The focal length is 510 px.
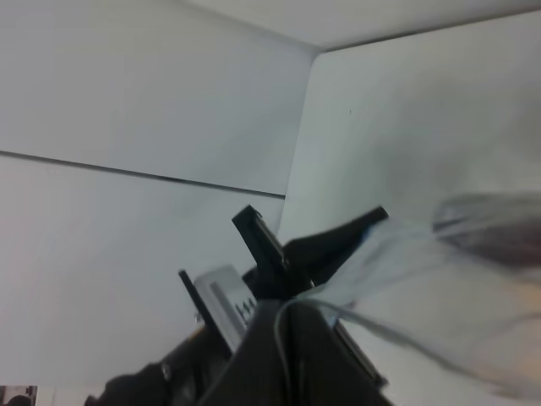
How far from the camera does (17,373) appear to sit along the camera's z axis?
84.8 cm

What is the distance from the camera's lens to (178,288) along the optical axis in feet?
3.016

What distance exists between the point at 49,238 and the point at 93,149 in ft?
0.515

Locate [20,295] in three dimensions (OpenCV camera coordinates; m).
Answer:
(-0.393, 0.143, 0.812)

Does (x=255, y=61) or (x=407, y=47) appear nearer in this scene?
(x=407, y=47)

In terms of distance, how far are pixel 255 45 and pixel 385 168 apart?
12.51 inches

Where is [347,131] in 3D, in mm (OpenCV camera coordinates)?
(112, -109, 775)

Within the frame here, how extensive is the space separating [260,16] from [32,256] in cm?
50.1

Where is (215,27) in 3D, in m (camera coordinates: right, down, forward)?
(-0.088, -0.271, 0.795)

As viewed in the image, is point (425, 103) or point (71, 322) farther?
point (71, 322)

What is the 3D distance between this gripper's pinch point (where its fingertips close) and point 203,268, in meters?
0.821

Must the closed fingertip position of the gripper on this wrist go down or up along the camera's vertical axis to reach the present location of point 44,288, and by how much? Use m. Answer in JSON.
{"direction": "down", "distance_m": 0.105}

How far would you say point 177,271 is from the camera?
90.8 centimetres

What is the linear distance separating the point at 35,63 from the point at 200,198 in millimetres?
324

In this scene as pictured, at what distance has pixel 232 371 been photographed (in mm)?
86

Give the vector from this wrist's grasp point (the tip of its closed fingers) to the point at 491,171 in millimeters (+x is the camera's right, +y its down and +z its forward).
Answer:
(213, -62, 390)

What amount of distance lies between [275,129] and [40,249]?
427 millimetres

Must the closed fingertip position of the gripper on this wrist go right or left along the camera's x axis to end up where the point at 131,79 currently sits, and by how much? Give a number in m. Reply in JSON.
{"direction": "left", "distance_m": 0.212}

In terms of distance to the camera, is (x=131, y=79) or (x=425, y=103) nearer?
(x=425, y=103)

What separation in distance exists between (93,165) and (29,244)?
156 mm

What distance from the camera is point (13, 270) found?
797mm

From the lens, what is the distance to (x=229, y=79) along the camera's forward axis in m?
0.839

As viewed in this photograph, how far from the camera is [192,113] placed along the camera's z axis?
0.830 meters

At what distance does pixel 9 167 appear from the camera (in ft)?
2.455

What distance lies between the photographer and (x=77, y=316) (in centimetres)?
86.1
